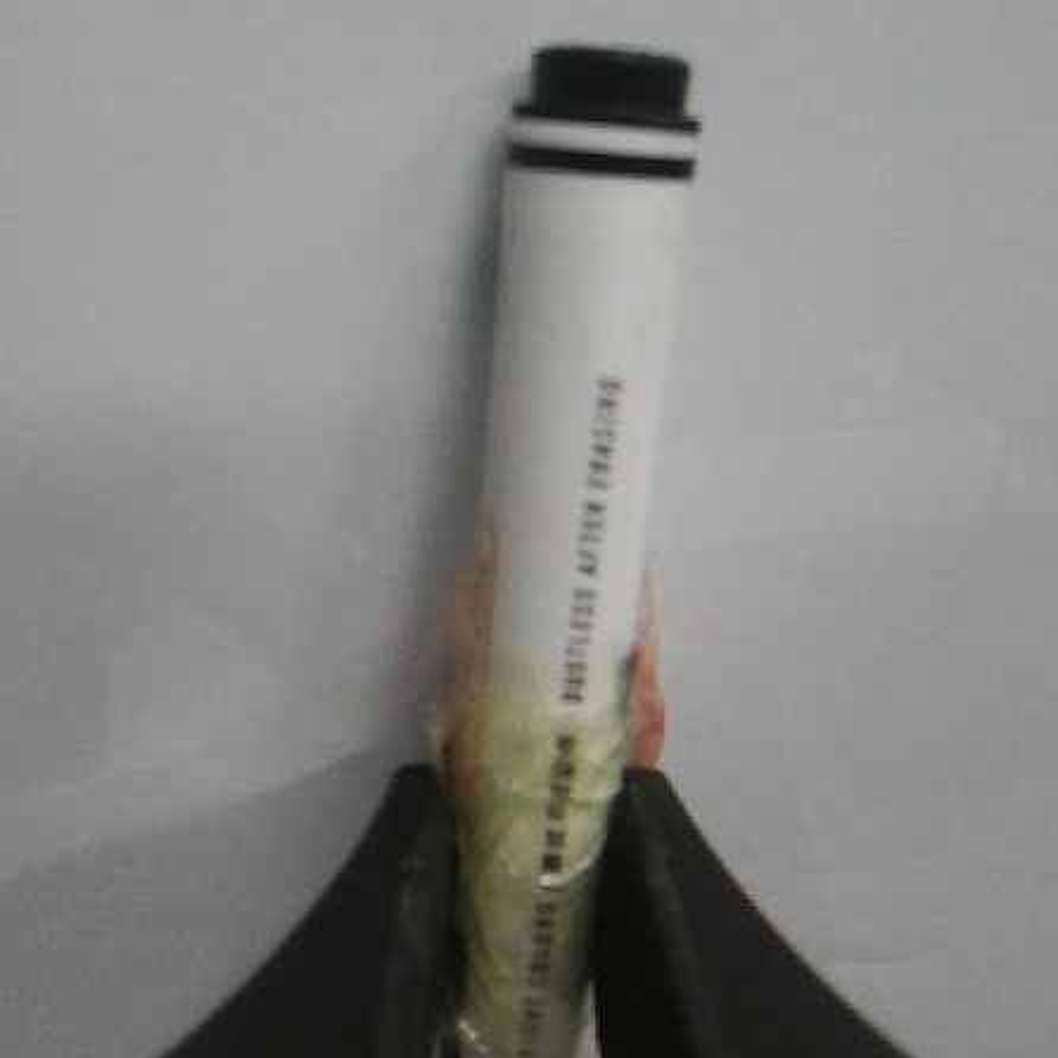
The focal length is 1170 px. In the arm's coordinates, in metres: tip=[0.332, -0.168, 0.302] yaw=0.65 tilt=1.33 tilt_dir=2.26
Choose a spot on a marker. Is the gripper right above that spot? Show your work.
Marker: at (603, 136)
Spot straight below the gripper: (528, 854)
Gap right in the image ≈ 0.013 m
Gap up in the image ≈ 0.013 m
Image right, in the arm's axes = (cos(yaw), sin(yaw)) = (cos(0.65), sin(0.65)) = (0.796, 0.605)
Image up, in the arm's axes = (-sin(yaw), cos(yaw)) = (-0.605, 0.796)
Move = gap right × image right + gap up × image up = 0.013 × (0.796, 0.605) + 0.013 × (-0.605, 0.796) = (0.002, 0.018) m
New position = tip + move = (0.332, -0.168) + (0.002, 0.018) = (0.334, -0.150) m
Distance to move = √(0.002² + 0.018²) = 0.018 m
Lined up (within 0.02 m)? 0.018 < 0.02, so yes
